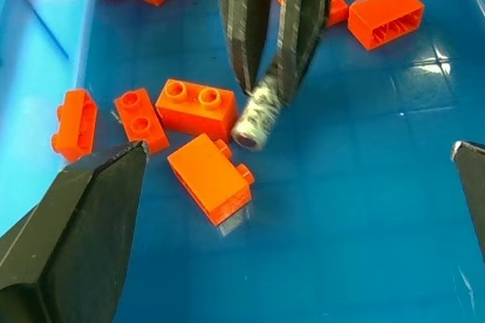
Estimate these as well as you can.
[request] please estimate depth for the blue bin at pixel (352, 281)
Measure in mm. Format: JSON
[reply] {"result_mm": 172}
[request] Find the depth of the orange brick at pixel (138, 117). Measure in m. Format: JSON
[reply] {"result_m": 0.202}
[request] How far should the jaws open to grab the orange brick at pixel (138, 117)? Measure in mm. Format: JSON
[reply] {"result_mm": 15}
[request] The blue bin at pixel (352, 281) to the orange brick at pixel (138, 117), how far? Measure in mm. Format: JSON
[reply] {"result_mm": 111}
